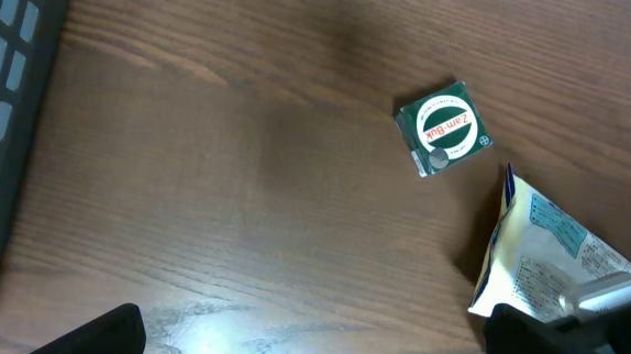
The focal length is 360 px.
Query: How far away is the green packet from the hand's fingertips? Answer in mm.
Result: about 256 millimeters
